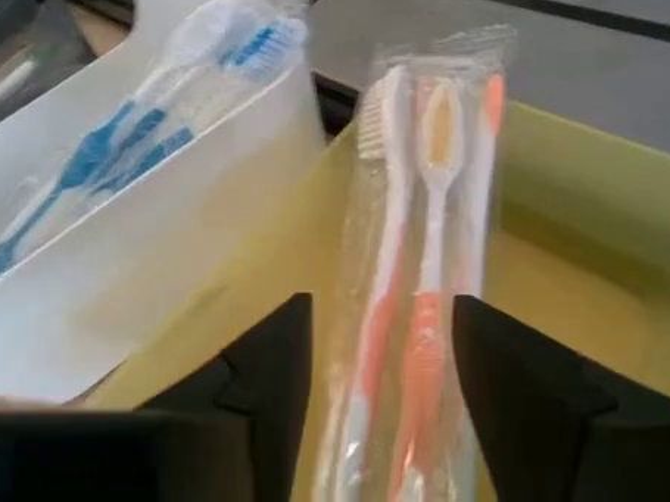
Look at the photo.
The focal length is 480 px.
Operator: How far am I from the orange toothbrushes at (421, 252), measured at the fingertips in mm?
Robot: Approx. 42mm.
